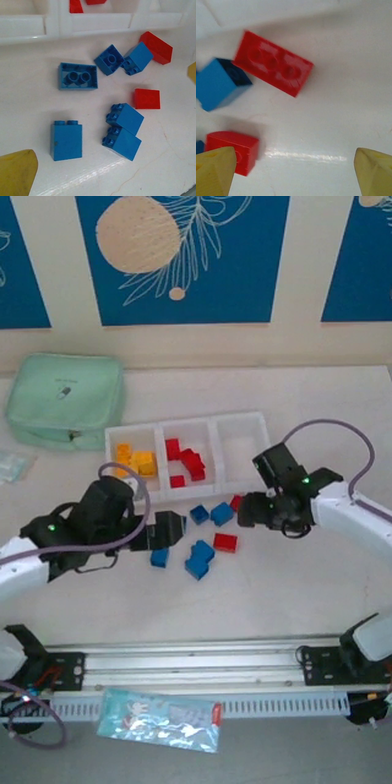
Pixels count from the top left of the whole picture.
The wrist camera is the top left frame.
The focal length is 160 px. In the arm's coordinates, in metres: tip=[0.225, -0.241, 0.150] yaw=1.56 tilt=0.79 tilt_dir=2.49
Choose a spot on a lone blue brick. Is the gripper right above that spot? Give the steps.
Lone blue brick: pixel (66, 140)
Where the gripper would land: (69, 141)
Offset right in the picture ≈ -0.004 m
Offset up in the picture ≈ 0.001 m
Picture right, in the arm's axes = (cos(yaw), sin(yaw)) = (cos(1.56), sin(1.56)) = (0.011, 1.000)
Picture up, in the arm's axes = (-sin(yaw), cos(yaw)) = (-1.000, 0.011)
Move = offset right * picture right + offset up * picture up = -0.004 * (0.011, 1.000) + 0.001 * (-1.000, 0.011) = (-0.001, -0.004) m
Goal = tip + move = (0.225, -0.241) + (-0.001, -0.004) = (0.224, -0.245) m
Length of the move = sqrt((-0.001)^2 + (-0.004)^2) = 0.004 m
Lined up (within 0.02 m)? 0.004 < 0.02, so yes
